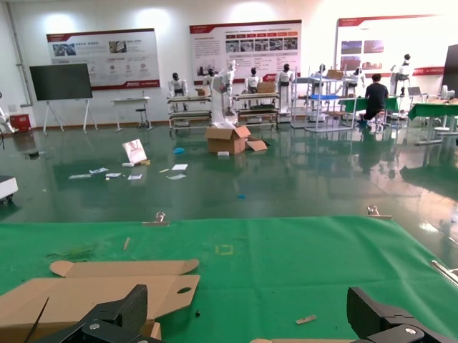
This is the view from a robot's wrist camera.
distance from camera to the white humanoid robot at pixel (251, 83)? Approx. 692.8 cm
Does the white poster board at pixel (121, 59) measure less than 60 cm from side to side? No
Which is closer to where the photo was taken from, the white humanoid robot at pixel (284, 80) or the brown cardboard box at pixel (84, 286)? The brown cardboard box
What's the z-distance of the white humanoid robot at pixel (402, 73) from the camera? Approx. 655.1 cm
